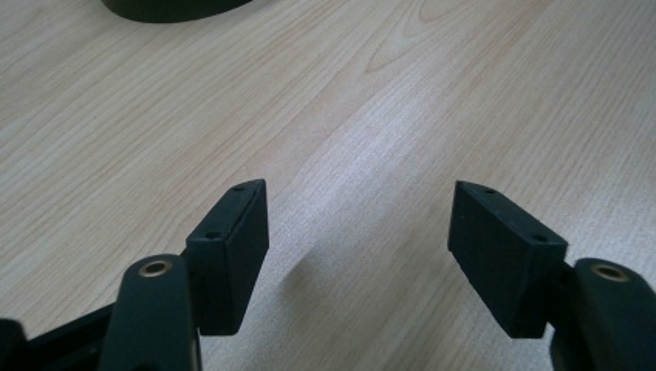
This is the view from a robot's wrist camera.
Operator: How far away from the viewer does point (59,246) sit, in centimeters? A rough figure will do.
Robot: 13 cm
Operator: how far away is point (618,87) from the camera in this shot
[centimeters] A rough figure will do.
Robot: 14 cm
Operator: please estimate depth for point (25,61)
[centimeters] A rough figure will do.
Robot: 20 cm
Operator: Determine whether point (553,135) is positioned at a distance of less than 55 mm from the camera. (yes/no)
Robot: No
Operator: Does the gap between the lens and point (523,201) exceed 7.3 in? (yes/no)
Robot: No
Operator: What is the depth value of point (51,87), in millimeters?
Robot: 182 mm
